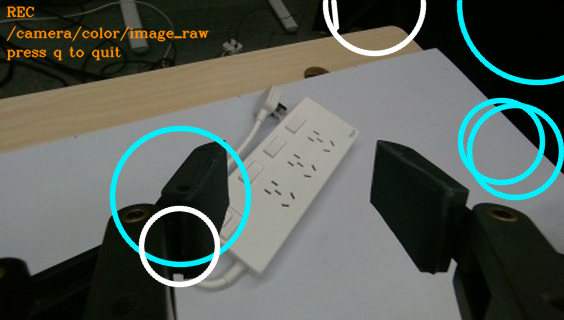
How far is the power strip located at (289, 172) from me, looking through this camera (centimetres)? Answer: 31.8 cm
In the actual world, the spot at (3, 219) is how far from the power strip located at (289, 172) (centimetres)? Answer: 27.6 cm
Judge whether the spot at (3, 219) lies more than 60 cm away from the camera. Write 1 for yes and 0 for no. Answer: 0
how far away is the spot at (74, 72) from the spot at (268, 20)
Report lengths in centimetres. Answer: 91.6 cm
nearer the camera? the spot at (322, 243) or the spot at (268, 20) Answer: The spot at (322, 243)
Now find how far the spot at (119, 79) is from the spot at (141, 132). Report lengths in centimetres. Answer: 11.6 cm
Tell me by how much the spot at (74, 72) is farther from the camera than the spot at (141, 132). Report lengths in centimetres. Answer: 79.0 cm
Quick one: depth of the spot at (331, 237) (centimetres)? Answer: 31.3 cm
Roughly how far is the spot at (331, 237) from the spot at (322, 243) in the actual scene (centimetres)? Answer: 1.3 cm
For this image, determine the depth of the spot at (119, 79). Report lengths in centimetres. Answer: 39.8 cm
